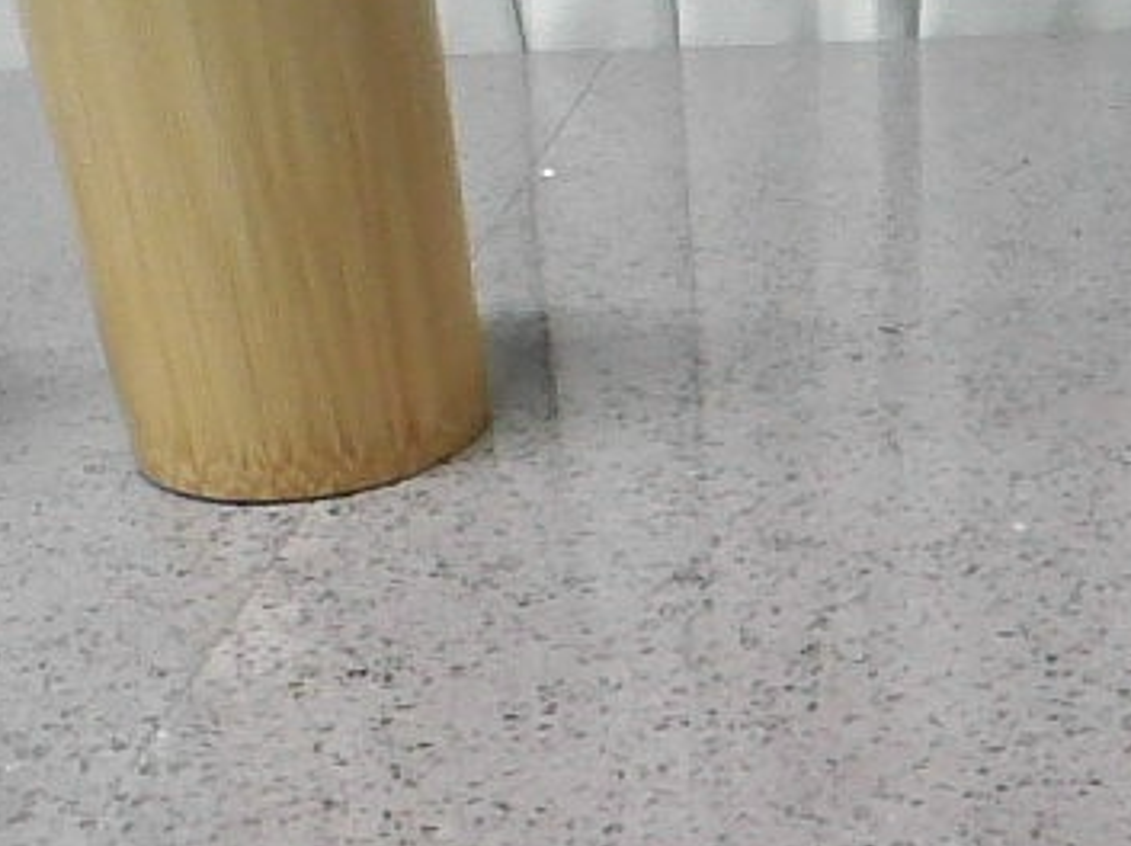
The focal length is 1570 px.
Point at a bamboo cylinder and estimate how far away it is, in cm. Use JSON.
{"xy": [241, 59], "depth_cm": 29.1}
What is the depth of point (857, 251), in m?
0.464
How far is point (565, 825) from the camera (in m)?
0.239
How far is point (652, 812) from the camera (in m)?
0.241
